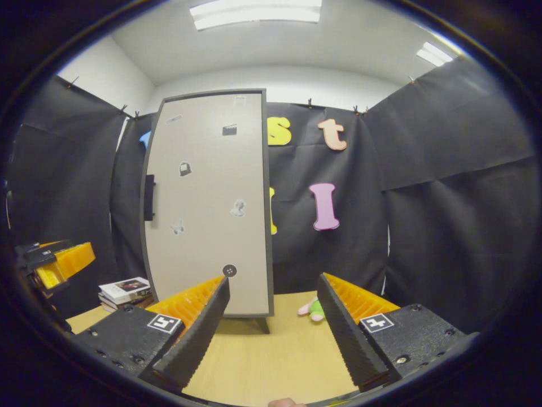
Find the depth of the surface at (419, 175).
0.721 m.
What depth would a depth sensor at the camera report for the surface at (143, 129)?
1.137 m.
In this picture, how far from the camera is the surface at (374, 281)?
1.019 m.
